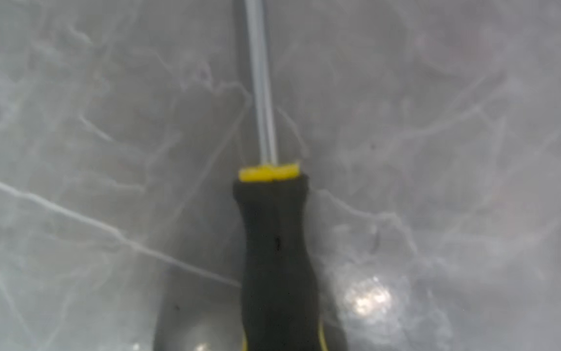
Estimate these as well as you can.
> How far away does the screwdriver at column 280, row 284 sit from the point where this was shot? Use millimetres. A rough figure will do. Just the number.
71
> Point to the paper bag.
Not in the image.
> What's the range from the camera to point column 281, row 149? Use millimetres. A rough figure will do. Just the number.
84
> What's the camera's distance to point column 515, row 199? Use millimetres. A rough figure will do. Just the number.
92
